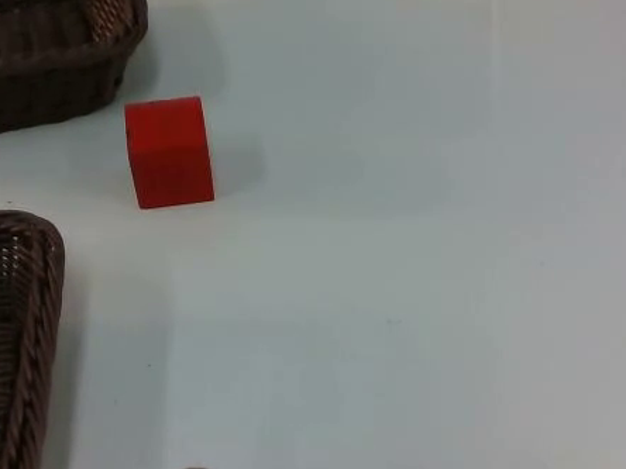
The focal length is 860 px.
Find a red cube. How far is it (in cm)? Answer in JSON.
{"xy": [165, 128], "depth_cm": 53.4}
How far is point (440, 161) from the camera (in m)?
0.574
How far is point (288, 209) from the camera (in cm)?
55.1
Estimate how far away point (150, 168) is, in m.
0.532
